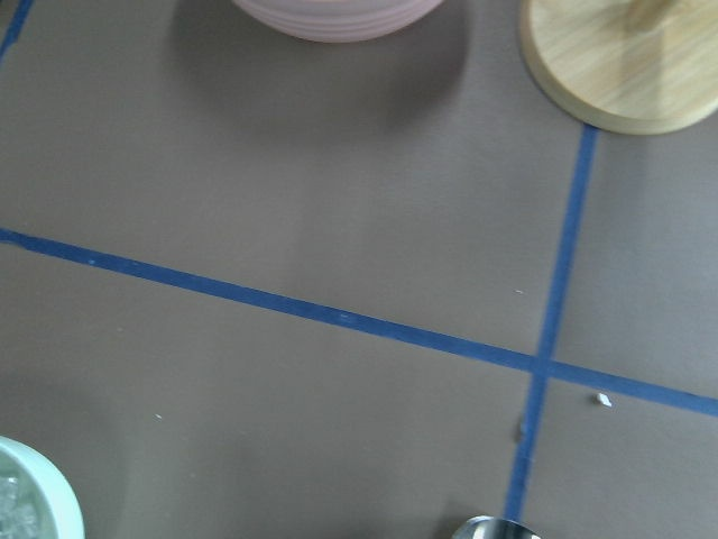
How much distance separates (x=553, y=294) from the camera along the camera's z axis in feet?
1.038

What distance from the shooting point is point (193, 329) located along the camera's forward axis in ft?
1.048

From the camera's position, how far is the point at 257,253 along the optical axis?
327mm

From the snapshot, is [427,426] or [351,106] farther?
[351,106]

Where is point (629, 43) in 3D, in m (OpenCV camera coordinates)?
(0.172, -0.143, 0.330)

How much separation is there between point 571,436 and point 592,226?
0.419 feet

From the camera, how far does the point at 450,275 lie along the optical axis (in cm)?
32.0

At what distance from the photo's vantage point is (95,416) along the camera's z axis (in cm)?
31.2

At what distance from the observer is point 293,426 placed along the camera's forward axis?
30.8cm

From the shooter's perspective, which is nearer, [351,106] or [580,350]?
[580,350]

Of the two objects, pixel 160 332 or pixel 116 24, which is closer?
pixel 160 332

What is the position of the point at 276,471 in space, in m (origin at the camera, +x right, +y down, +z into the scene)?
(-0.049, 0.119, 0.304)

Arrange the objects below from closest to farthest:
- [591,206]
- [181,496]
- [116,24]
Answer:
[181,496], [591,206], [116,24]

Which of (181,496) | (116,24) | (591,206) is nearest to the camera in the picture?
(181,496)

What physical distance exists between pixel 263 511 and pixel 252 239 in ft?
0.530

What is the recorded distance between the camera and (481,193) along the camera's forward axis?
0.329m

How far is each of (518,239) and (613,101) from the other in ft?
0.345

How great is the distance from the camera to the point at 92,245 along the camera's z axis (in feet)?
1.086

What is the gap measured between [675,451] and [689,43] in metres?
0.253

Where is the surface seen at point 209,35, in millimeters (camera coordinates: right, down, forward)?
(-103, -159, 354)

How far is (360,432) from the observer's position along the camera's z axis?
0.306m

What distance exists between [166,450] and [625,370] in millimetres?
276

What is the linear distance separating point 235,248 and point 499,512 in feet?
0.728
